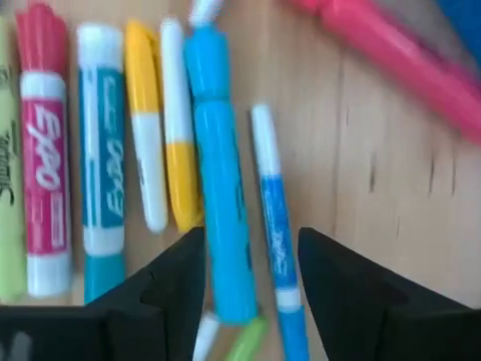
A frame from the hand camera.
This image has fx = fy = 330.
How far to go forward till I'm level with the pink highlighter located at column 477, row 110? Measured along the approach axis, the fingertips are short of the pink highlighter located at column 477, row 110 by 1.3 in.
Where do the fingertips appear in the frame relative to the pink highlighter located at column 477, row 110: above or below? The fingertips appear below the pink highlighter located at column 477, row 110 in the frame.
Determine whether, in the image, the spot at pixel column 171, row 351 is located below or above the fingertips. The spot at pixel column 171, row 351 appears below the fingertips in the image.
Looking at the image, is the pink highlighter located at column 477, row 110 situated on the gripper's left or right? With respect to the fingers, the pink highlighter located at column 477, row 110 is located on the right.
